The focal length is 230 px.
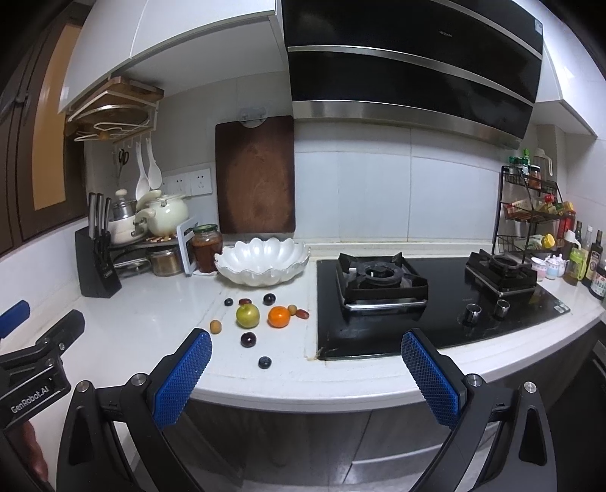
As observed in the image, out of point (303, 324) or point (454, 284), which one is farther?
point (454, 284)

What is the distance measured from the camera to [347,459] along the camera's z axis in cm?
41.8

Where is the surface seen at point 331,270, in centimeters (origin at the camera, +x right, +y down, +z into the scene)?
(7.8, 3.1, 70.1)

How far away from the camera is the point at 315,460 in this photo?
0.413m

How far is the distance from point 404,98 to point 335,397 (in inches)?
28.98

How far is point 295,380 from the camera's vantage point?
0.328 meters

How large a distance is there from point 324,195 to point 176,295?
0.559m

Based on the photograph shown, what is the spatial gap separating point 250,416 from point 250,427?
1.97 inches

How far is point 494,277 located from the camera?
515 mm

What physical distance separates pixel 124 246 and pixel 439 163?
1.136 metres

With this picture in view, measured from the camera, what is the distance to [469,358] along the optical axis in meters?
0.321

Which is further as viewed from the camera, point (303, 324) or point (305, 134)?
point (305, 134)

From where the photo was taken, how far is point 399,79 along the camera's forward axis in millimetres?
479

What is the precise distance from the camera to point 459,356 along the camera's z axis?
33.3cm

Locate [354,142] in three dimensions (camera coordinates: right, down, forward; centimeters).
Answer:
(15.9, -38.8, 68.9)

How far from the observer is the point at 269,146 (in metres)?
0.680

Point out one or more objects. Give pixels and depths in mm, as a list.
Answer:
- stove (383, 284): 528 mm
- blueberry (264, 362): 353 mm

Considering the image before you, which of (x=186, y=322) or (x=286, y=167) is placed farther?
(x=286, y=167)
